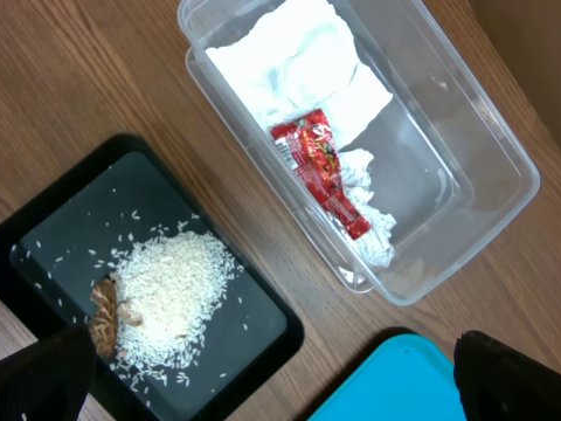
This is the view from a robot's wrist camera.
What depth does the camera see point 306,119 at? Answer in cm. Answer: 38 centimeters.
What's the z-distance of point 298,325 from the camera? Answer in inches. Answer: 16 inches.
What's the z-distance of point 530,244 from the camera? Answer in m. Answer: 0.46 meters.
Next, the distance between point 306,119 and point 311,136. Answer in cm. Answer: 2 centimeters.
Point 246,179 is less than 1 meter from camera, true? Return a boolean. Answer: True
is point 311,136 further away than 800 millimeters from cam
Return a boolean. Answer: False
